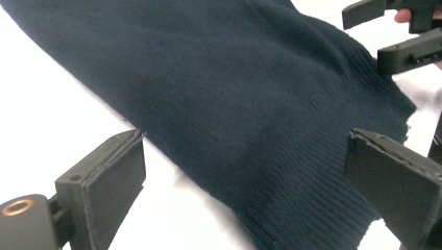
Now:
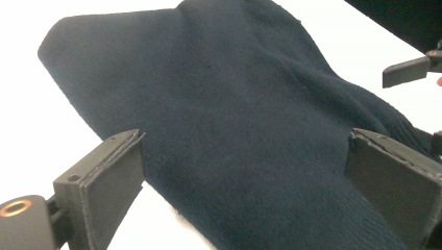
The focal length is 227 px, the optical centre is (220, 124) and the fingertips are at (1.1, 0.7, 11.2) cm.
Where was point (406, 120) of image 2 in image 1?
[364, 49]
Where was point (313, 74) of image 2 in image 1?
[273, 7]
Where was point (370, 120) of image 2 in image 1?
[329, 49]
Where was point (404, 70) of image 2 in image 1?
[363, 8]
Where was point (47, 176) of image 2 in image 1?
out of view
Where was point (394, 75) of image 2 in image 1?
[353, 14]
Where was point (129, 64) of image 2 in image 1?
out of view
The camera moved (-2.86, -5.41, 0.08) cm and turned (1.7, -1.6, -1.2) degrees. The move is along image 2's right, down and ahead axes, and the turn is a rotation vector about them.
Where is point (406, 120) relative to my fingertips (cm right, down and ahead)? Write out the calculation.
In image 1: (364, 49)
Lens distortion: small
Without the rotation = (364, 49) rotated by (-1.7, 1.6, 1.2) degrees = (373, 58)
Disparity in y = 58 - 120 = -62 px
Pixels from centre = 58 - 124 = -66 px
Depth = (focal length * move down - pixels from centre * move ahead) / disparity = (227 * (-5.41) - (-66) * 0.08) / (-62) = (-1228.07 - (-5.28)) / (-62) = -1222.79 / (-62) = 19.7 cm
Right of the camera ~ 16.3 cm
Down from the camera ~ -0.4 cm
From the fingertips = (right, down, depth) - fingertips = (16.3, -0.4, 19.7) - (1.1, 0.7, 11.2) = (15.2, -1.1, 8.5) cm
If I closed now, would that point be between the fingertips? no
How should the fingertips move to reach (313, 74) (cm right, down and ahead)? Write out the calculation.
In image 1: (273, 7)
Lens distortion: small
Without the rotation = (273, 7) rotated by (-1.7, 1.6, 1.2) degrees = (281, 16)
Disparity in y = 16 - 74 = -58 px
Pixels from centre = 16 - 124 = -108 px
Depth = (focal length * move down - pixels from centre * move ahead) / disparity = (227 * (-5.41) - (-108) * 0.08) / (-58) = (-1228.07 - (-8.64)) / (-58) = -1219.43 / (-58) = 21.0 cm
Right of the camera = (x - centre x) * depth / focal length = (313 - 220) * 21.0 / 227 = 8.6 cm
Down from the camera = (y - centre y) * depth / focal length = (74 - 124) * 21.0 / 227 = -4.6 cm
From the fingertips = (right, down, depth) - fingertips = (8.6, -4.6, 21.0) - (1.1, 0.7, 11.2) = (7.5, -5.3, 9.8) cm
If I closed now, would that point be between the fingertips? no
